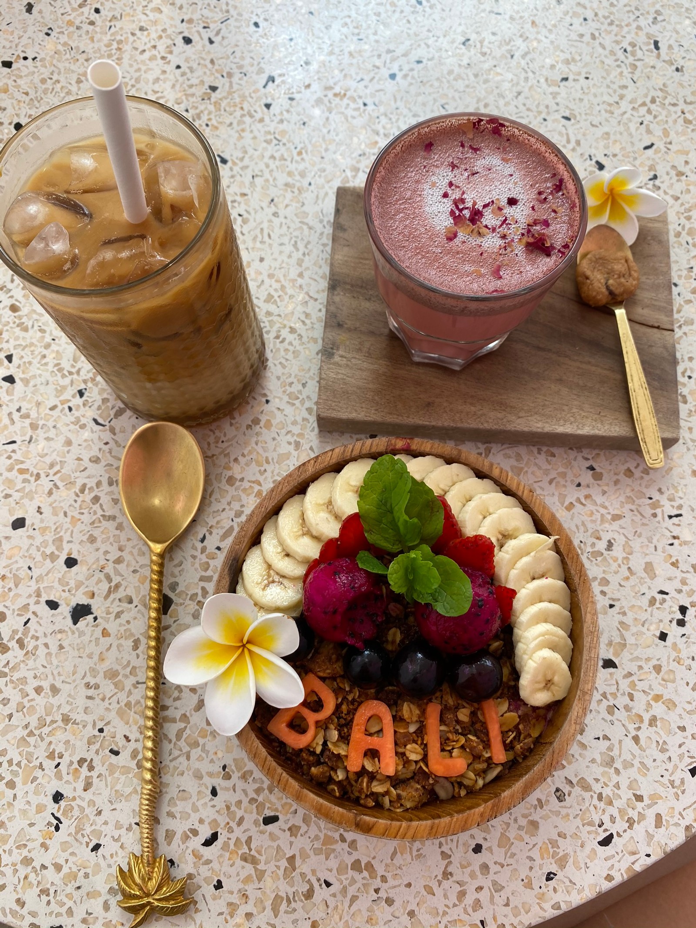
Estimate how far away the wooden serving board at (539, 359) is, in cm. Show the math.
Endpoints: (324, 316), (674, 316)
Real span ≈ 15.5 cm
Span in the image = 674 − 324 = 350 px
Focal length ≈ 780 px
Distance from the camera = focal length × real span / span in the image = 780 × 15.5 / 350 = 34.5 cm
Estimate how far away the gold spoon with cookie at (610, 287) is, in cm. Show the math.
Endpoints: (613, 229), (645, 462)
Real span ≈ 10.5 cm
Span in the image = √((645 − 613)² + (462 − 229)²) = 235 px
Distance from the camera = focal length × real span / span in the image = 780 × 10.5 / 235 = 34.9 cm
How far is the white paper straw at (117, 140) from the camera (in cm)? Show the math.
Endpoints: (100, 60), (143, 221)
Real span ≈ 4.6 cm
Span in the image = √((143 − 100)² + (221 − 60)²) = 167 px
Distance from the camera = focal length × real span / span in the image = 780 × 4.6 / 167 = 21.5 cm
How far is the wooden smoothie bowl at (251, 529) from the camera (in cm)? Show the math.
Endpoints: (404, 437), (404, 839)
Real span ≈ 14.2 cm
Span in the image = 839 − 437 = 402 px
Distance from the camera = focal length × real span / span in the image = 780 × 14.2 / 402 = 27.6 cm
